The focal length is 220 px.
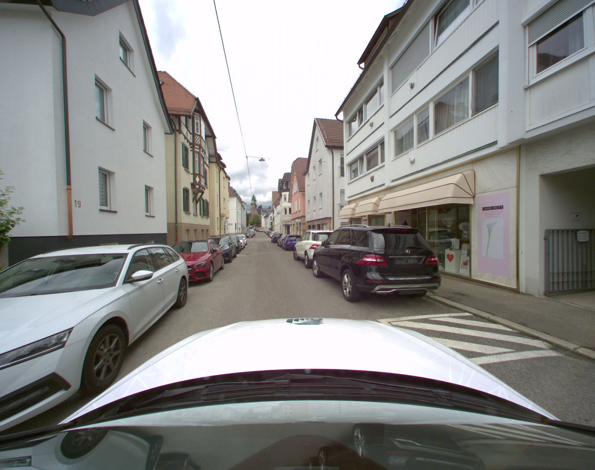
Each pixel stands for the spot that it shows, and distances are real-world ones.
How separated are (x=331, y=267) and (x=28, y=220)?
26.5ft

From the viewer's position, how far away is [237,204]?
55.5 m

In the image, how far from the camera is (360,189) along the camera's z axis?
12742 mm

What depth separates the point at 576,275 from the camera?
511cm

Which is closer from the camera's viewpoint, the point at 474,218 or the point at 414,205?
the point at 474,218

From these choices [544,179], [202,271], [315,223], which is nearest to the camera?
[544,179]

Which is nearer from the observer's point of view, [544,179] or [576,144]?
[576,144]

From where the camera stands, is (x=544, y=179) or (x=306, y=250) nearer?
(x=544, y=179)

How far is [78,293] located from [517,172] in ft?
26.6

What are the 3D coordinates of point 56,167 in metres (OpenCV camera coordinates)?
(-6.51, -1.73, 5.91)

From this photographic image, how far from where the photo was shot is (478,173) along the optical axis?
6.02 meters

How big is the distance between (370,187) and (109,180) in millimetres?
11139

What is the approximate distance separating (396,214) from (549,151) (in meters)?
5.38

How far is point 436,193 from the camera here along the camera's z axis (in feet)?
21.3

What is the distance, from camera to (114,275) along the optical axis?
2943mm

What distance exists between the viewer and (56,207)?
19.4 ft

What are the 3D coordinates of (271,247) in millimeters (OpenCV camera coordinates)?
(-3392, 1505, 25348)

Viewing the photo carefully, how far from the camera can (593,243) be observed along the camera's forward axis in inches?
205

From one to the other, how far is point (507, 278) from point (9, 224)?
11388 mm

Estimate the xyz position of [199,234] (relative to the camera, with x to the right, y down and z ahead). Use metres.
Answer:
(-9.37, 0.08, 20.40)

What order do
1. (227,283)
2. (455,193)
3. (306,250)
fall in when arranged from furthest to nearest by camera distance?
(306,250)
(227,283)
(455,193)

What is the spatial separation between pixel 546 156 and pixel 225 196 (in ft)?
109

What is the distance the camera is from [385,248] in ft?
14.3
